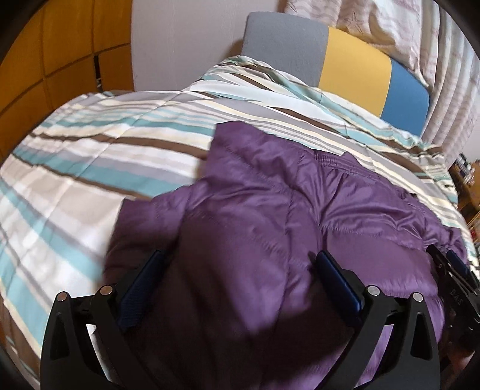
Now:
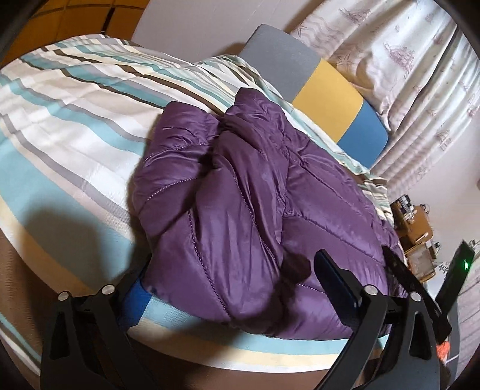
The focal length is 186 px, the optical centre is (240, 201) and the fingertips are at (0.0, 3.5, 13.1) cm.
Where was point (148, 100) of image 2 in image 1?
[115, 185]
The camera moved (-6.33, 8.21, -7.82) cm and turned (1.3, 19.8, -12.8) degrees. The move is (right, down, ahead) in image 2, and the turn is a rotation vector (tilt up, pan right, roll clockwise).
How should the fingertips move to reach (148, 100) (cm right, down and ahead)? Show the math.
Match in image 1: (115, 185)
Lens distortion: large, but it mostly cancels out here
Without the rotation = (115, 185) rotated by (-1.3, -19.8, 12.8) degrees = (-1, 137)
Disparity in x = -1 - 148 = -149 px
Pixels from centre = -1 - 240 = -241 px
Depth = (focal length · move right - pixels from centre · move ahead) / disparity = (186 · (-6.33) - (-241) · (-7.82)) / (-149) = (-1177.38 - 1884.62) / (-149) = -3062 / (-149) = 20.6 cm
Right of the camera ≈ -12.8 cm
Down from the camera ≈ -13.9 cm
Offset = (right, down, depth) - fingertips = (-12.8, -13.9, 20.6) - (0.0, 3.5, 13.1) = (-12.8, -17.4, 7.5) cm
Would the fingertips close on that exact spot? no
